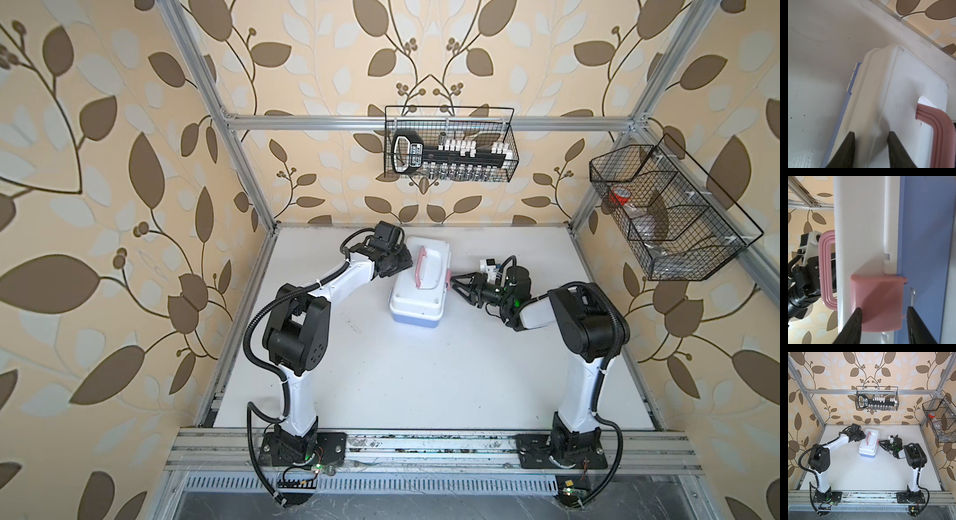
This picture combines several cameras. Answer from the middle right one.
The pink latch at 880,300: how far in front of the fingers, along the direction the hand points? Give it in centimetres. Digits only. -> 0.5
